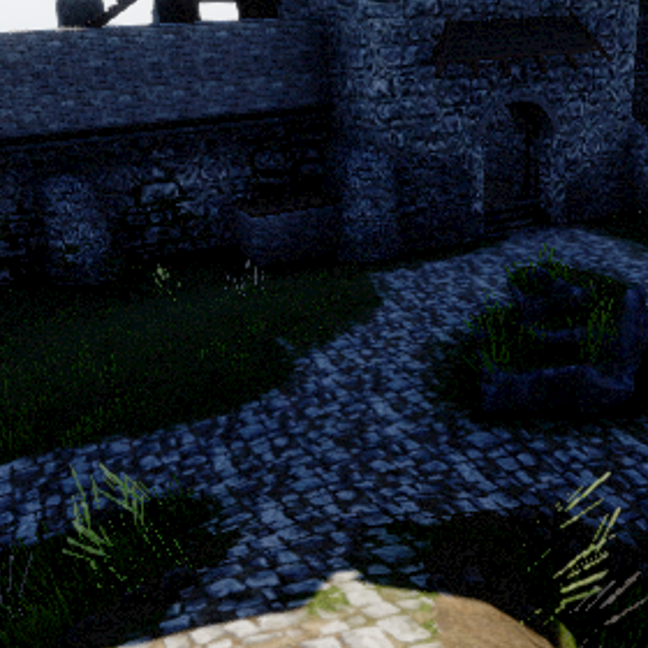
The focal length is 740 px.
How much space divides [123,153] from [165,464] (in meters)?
13.7

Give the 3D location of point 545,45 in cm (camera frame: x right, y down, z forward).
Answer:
(684, -844, 2248)

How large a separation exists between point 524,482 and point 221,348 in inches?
330

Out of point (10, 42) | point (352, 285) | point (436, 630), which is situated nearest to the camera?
point (436, 630)

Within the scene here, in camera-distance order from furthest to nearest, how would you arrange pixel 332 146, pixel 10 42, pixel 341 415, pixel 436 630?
pixel 332 146 > pixel 10 42 > pixel 341 415 > pixel 436 630

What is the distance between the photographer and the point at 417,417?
38.8 feet

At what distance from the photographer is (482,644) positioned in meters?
5.23

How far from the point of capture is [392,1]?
2095cm

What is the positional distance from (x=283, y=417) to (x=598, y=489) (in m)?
5.50

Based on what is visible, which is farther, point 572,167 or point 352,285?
point 572,167

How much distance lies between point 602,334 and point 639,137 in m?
15.9

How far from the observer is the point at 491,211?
2476 centimetres

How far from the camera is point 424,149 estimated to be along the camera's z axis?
22590 millimetres

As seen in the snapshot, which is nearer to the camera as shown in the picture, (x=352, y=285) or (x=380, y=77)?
(x=352, y=285)

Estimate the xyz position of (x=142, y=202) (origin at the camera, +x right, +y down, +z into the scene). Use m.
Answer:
(-5.36, -3.62, 23.69)

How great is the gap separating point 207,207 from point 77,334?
7325 millimetres

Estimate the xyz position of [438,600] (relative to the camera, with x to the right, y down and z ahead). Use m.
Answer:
(0.96, 2.29, 5.90)

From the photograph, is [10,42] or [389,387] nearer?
[389,387]

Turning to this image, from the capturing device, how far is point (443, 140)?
22730 mm

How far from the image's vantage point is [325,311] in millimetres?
17871

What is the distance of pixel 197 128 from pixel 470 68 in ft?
27.5

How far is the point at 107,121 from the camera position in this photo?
22.2 m

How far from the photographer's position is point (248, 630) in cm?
546
